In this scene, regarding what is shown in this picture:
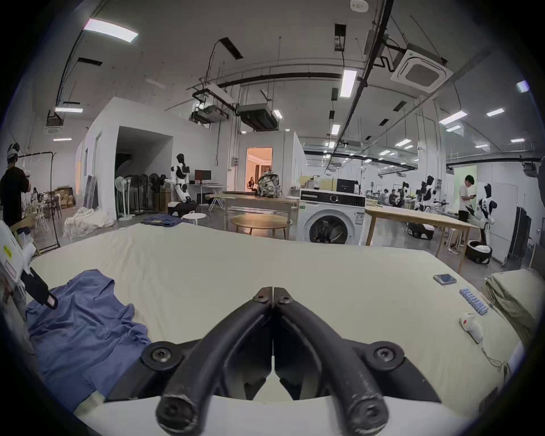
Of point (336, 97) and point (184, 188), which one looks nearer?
point (184, 188)

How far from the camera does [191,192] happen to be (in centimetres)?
529.4

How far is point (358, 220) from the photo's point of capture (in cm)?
127.8

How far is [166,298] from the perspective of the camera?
1.151 ft

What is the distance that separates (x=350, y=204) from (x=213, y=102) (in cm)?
612.0

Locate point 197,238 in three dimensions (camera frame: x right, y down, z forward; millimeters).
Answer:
(-417, 111, 839)

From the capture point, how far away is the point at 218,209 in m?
5.00

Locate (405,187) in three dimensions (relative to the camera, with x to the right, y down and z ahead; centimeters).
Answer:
(522.3, -121.6, 487.1)

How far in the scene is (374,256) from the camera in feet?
2.34

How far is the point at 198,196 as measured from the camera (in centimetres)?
532.9

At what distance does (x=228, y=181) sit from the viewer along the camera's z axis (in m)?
6.22

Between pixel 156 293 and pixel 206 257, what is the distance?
11.48 inches

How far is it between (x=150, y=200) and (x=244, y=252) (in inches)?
198.86

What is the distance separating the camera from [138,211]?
11.783 feet

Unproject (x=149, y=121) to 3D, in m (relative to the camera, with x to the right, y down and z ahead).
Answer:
(-3.418, -2.668, 3.074)

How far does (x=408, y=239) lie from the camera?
300.4 cm

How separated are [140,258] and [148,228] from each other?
430mm

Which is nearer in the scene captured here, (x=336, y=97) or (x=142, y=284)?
(x=142, y=284)

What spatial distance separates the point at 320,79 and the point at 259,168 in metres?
4.60

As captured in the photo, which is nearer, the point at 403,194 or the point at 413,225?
the point at 413,225

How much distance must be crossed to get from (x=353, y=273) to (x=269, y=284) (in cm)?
34.3

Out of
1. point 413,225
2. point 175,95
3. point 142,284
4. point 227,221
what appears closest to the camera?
point 142,284

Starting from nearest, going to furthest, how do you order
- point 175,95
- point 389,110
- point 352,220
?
point 352,220 < point 175,95 < point 389,110
